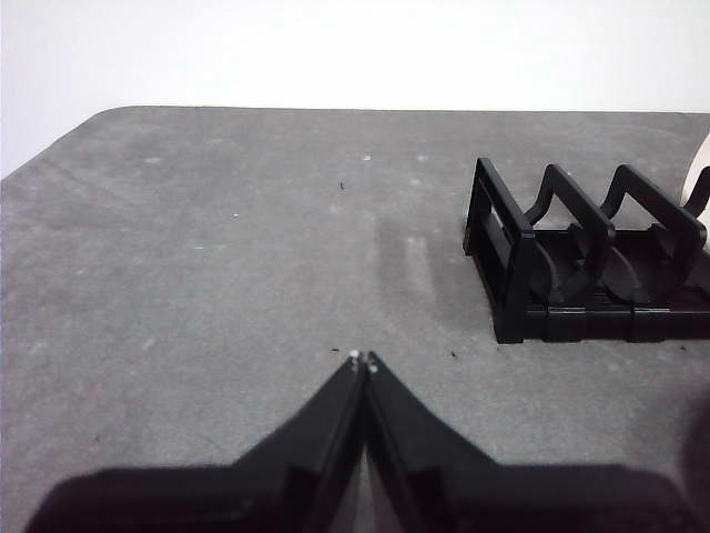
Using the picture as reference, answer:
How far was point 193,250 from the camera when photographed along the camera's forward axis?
0.40m

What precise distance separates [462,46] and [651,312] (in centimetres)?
53.2

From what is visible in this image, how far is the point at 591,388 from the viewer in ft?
0.95

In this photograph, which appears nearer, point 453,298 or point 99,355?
point 99,355

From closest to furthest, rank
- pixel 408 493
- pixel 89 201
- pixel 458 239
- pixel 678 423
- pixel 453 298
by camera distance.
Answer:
pixel 408 493 → pixel 678 423 → pixel 453 298 → pixel 458 239 → pixel 89 201

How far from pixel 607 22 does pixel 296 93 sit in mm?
450

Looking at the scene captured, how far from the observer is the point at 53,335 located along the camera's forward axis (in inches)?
12.26

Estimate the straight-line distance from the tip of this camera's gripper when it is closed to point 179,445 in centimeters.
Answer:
15.8

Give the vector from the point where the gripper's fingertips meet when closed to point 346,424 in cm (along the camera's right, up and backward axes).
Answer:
(-0.3, -0.4, 3.5)

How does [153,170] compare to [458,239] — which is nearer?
[458,239]

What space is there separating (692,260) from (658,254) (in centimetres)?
10.3

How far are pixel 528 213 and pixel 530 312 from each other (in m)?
0.11

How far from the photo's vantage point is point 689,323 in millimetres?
321

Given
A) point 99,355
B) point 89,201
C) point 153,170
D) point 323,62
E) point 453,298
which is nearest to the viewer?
point 99,355

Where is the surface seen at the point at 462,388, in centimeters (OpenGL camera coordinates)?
(5.6, -6.9, -28.7)

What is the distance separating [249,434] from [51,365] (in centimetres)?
12.9

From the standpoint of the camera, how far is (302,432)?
0.09m

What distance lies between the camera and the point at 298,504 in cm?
6.1

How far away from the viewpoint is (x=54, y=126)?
74.6 cm

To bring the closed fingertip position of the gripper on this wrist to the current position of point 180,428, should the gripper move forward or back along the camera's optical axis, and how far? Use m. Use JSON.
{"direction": "forward", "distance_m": 0.124}

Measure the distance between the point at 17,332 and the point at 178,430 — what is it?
139 mm

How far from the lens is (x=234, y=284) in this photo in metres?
0.36

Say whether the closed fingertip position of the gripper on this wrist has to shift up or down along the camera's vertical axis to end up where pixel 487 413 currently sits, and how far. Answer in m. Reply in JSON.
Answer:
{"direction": "down", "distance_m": 0.052}

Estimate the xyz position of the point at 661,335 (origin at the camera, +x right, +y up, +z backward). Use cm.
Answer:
(19.0, -4.4, -32.2)

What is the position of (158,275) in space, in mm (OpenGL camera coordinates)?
(-150, -6, -369)

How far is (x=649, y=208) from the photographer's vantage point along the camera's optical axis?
33.9 cm

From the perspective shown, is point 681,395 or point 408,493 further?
point 681,395
